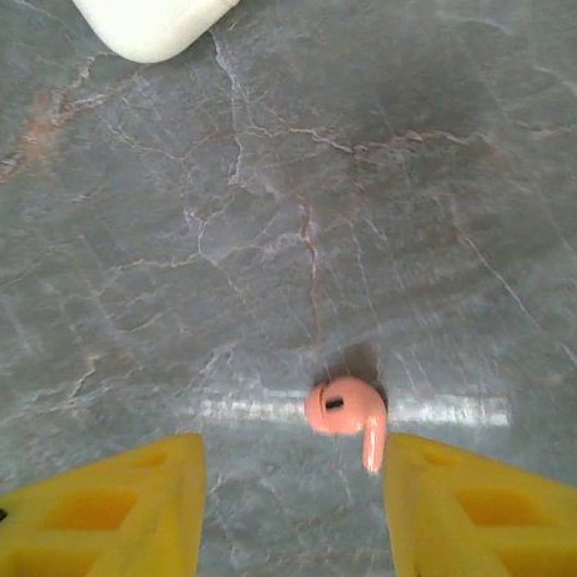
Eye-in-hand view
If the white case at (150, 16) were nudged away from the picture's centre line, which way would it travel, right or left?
left
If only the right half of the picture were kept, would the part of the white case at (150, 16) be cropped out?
yes
